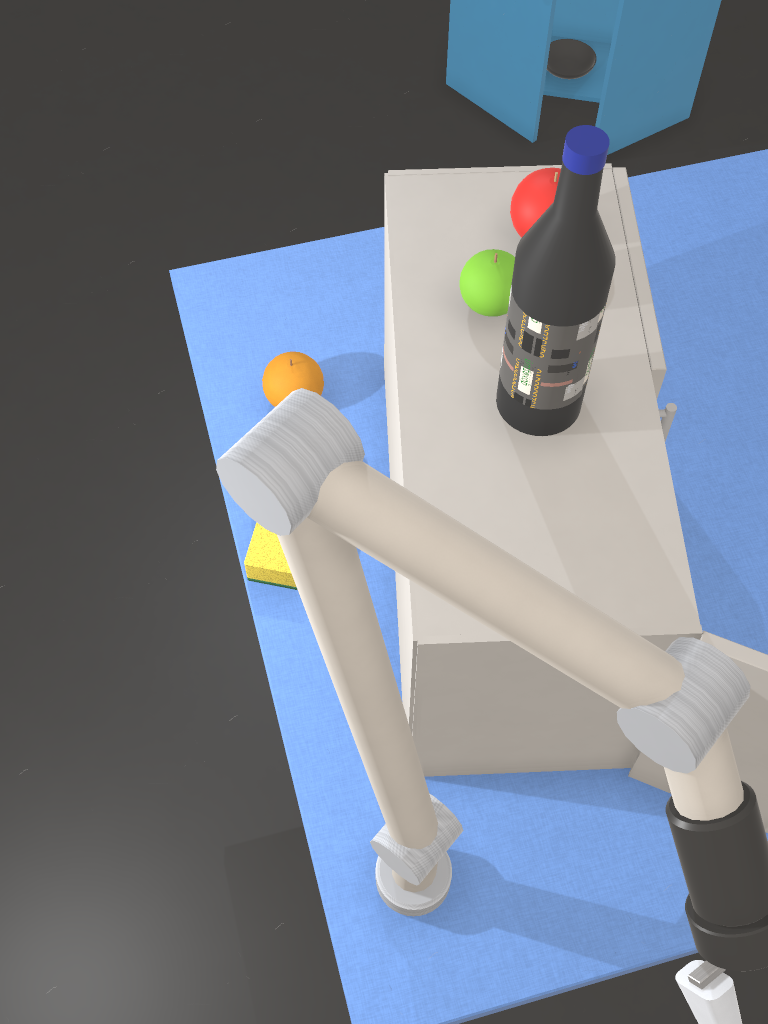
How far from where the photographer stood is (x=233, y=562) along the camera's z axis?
90.87 inches

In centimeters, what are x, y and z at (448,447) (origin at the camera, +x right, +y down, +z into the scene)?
(5.6, -5.6, 105.9)

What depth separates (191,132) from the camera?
290.4 cm

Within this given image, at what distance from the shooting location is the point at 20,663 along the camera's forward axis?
2.202 m

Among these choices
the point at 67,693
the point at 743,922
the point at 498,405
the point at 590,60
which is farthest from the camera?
the point at 590,60

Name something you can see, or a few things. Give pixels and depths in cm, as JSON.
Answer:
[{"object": "bottle", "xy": [558, 297], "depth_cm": 90.8}]

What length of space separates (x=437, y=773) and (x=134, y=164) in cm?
204.4

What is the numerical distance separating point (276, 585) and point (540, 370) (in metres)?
0.484

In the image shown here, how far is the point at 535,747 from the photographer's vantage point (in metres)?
1.182

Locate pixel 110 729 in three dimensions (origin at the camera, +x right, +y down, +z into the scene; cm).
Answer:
(-48.2, 38.3, 213.8)

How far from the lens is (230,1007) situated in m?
1.904

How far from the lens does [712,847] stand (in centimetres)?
74.2

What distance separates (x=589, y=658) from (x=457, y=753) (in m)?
0.511

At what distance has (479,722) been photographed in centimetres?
111.7

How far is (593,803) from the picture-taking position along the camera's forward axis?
123.0 centimetres

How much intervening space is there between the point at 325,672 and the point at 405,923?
0.898 feet

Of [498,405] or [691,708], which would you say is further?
[498,405]

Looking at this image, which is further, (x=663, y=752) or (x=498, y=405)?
(x=498, y=405)
